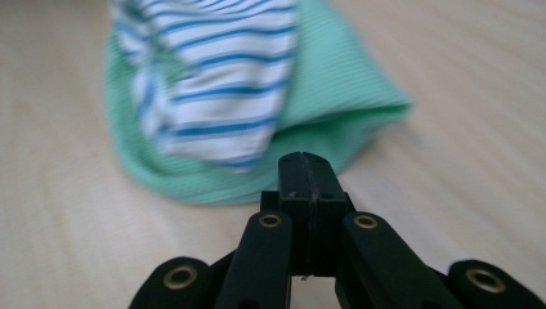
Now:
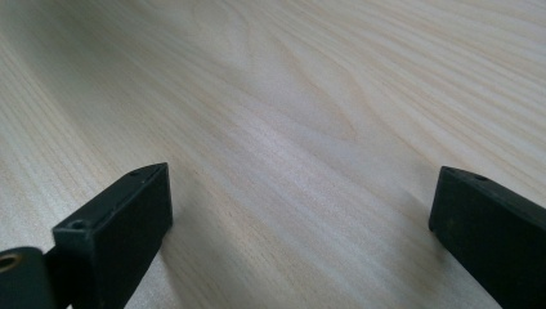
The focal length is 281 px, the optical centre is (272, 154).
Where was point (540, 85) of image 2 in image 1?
out of view
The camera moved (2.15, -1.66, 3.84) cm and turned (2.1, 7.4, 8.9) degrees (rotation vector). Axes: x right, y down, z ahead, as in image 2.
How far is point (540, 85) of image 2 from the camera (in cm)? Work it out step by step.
Same point in image 1: out of view, so can't triangulate
Depth ≈ 12.7 cm
